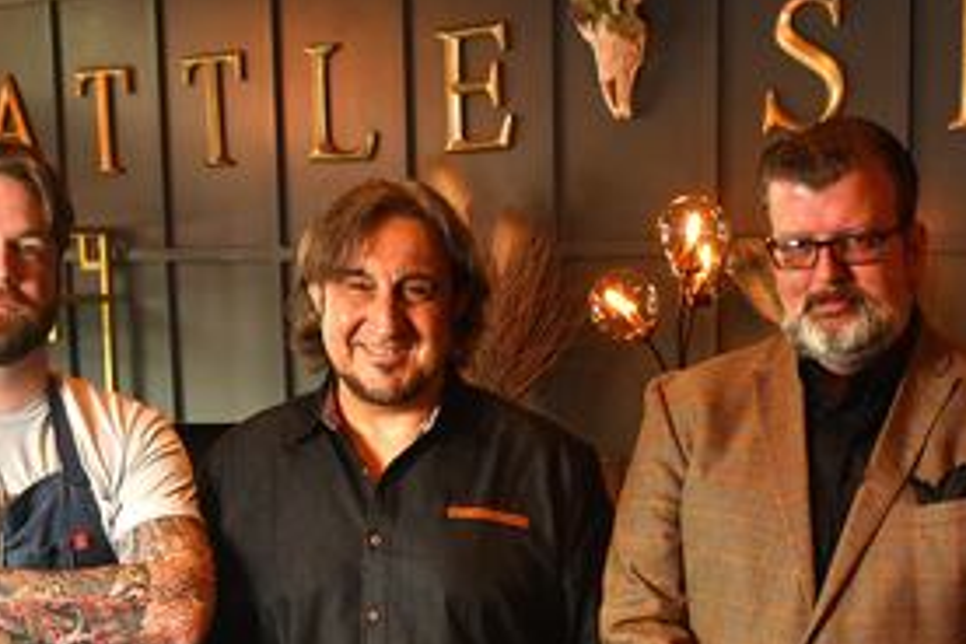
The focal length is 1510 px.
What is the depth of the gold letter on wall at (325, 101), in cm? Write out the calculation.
Edges: (337, 42), (342, 163)
Real span ≈ 38.6 cm
Span in the image = sqrt((342 - 337)^2 + (163 - 42)^2) = 121 px
Depth = focal length * real span / span in the image = 1510 * 38.6 / 121 = 481.7 cm
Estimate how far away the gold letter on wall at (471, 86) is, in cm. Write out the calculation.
Edges: (472, 24), (483, 152)
Real span ≈ 38.7 cm
Span in the image = sqrt((483 - 472)^2 + (152 - 24)^2) = 128 px
Depth = focal length * real span / span in the image = 1510 * 38.7 / 128 = 456.5 cm
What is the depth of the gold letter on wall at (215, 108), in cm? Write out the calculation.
Edges: (212, 51), (212, 168)
Real span ≈ 39.0 cm
Span in the image = 168 - 51 = 117 px
Depth = focal length * real span / span in the image = 1510 * 39.0 / 117 = 503.3 cm
